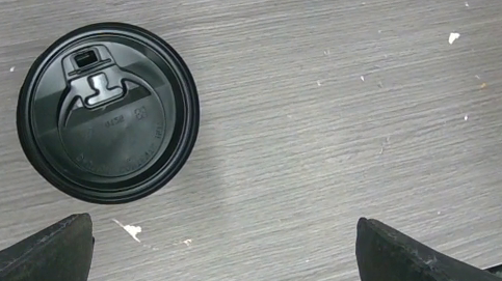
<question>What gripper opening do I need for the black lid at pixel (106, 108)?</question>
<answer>approx. 94 millimetres</answer>
